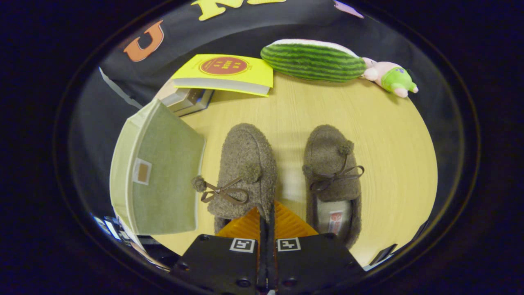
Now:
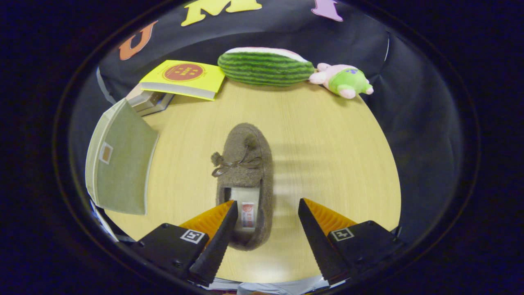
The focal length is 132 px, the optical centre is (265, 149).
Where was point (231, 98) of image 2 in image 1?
[288, 94]
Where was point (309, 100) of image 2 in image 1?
[366, 97]
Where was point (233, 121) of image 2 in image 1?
[298, 119]
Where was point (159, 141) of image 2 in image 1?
[207, 145]
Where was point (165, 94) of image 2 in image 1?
[205, 91]
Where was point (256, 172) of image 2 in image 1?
[357, 182]
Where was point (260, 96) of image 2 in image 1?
[320, 91]
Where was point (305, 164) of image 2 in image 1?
[377, 166]
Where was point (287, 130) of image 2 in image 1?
[358, 130]
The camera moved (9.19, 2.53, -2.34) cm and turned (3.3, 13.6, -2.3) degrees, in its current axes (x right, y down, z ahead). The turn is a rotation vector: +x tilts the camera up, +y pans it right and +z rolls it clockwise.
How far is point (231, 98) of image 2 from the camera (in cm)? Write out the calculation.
Match in image 1: (288, 94)
Lens distortion: too large to triangulate
Depth by eye ~ 35.1 cm
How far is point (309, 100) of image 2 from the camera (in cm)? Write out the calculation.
Match in image 1: (366, 97)
Lens distortion: too large to triangulate
Depth by eye ~ 35.1 cm
